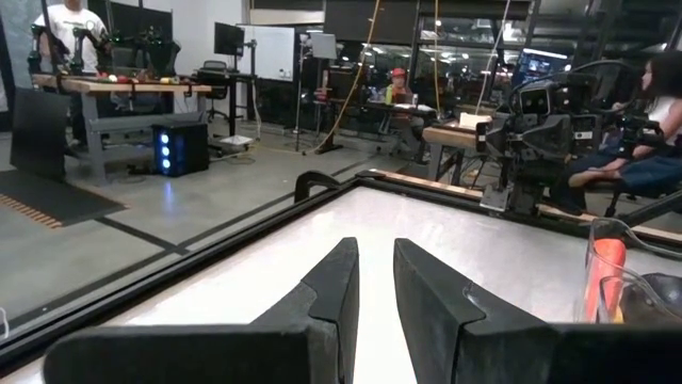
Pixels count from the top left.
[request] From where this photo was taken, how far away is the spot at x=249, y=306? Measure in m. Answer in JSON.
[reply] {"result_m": 0.38}
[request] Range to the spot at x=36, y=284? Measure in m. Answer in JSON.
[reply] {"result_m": 1.69}
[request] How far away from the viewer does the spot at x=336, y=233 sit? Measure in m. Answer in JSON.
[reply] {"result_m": 0.57}
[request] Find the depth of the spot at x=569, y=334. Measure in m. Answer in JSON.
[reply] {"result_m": 0.03}
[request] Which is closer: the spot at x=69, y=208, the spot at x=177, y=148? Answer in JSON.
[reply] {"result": "spot at x=69, y=208"}
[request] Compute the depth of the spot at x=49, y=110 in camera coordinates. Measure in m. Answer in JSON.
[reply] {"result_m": 2.93}
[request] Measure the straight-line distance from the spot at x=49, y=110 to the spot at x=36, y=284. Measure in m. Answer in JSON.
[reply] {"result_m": 1.98}
